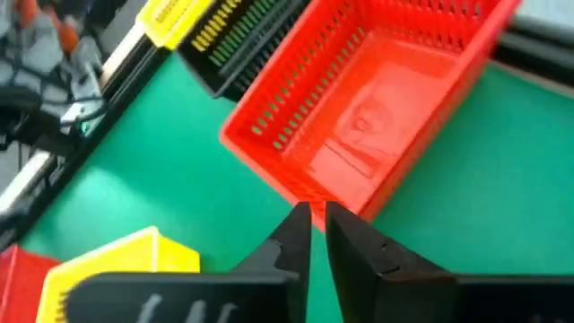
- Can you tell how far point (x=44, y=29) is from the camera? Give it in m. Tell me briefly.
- Maybe 1.979 metres.
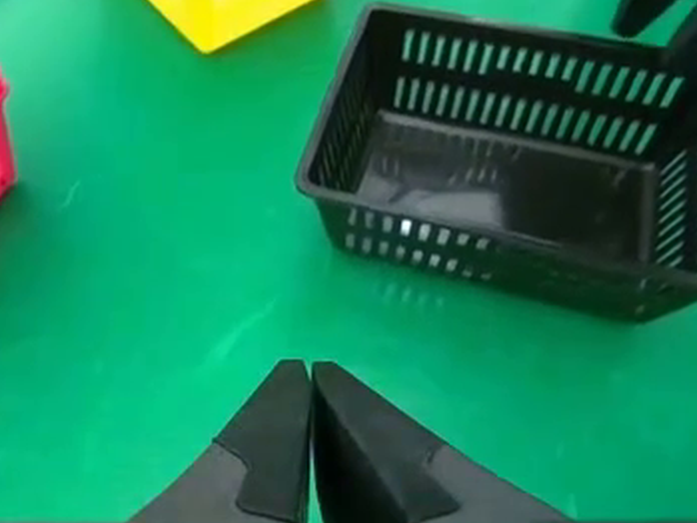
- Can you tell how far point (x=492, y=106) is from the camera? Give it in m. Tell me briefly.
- Maybe 0.314 metres.
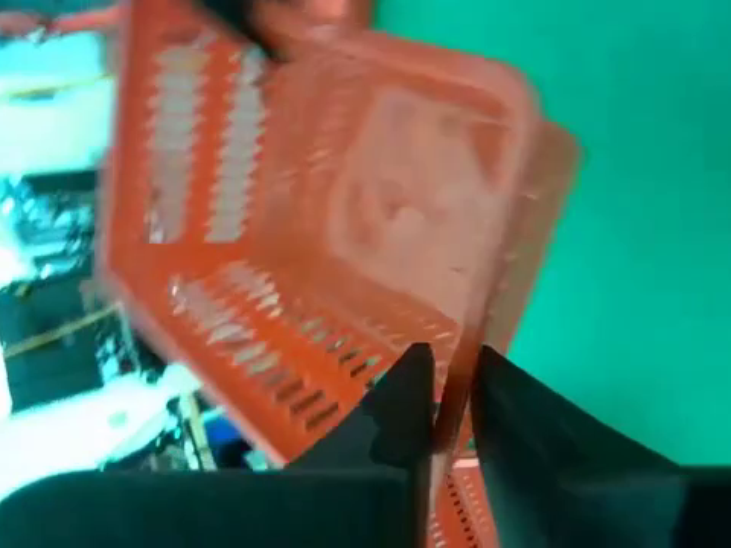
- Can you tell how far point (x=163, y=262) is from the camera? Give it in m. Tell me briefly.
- Maybe 0.192 metres.
